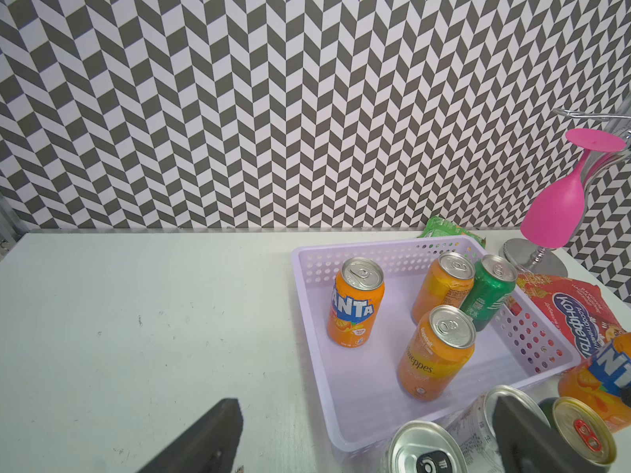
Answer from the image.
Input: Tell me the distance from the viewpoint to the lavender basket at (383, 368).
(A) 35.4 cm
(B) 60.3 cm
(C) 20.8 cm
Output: A
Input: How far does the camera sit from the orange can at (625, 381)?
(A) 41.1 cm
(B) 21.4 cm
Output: B
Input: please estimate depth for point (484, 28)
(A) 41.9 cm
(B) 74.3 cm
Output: A
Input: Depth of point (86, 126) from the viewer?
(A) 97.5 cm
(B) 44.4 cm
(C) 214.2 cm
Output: B
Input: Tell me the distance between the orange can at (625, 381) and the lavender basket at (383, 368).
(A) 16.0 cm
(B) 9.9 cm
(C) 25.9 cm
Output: C
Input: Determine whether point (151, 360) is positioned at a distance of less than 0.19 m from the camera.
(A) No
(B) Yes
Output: A
